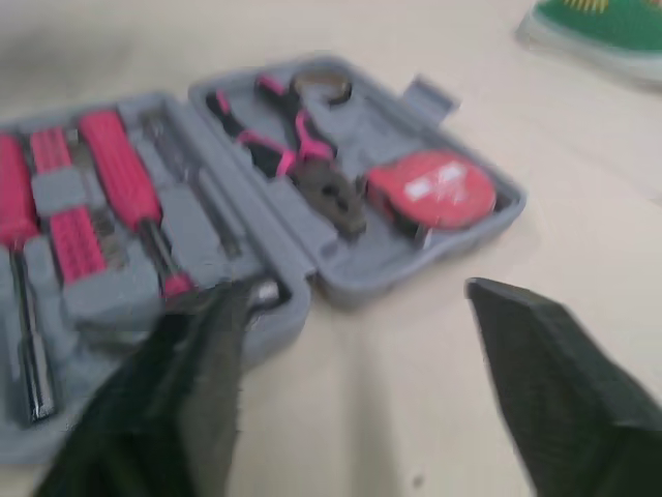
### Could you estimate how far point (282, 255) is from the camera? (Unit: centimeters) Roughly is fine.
approx. 18 centimeters

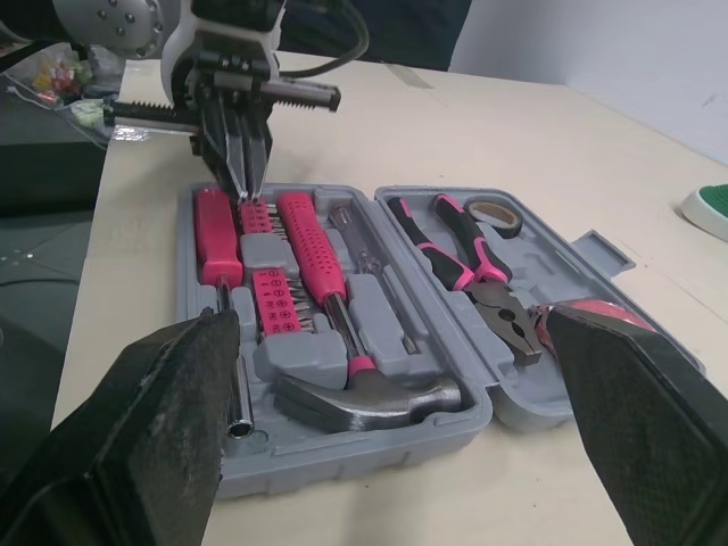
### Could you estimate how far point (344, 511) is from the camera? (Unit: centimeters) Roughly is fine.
approx. 16 centimeters

